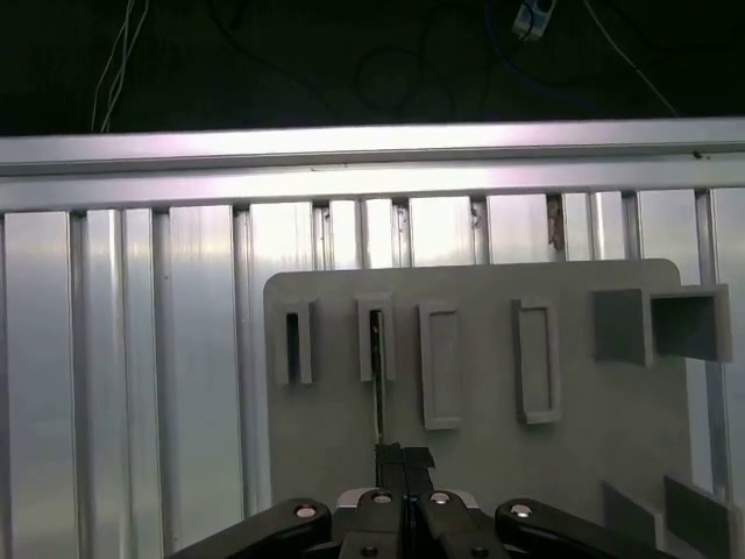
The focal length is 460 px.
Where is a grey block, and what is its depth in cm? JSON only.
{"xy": [438, 315], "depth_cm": 21.5}
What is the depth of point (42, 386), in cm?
22.3
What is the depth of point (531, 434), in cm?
22.3
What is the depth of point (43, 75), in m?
1.047
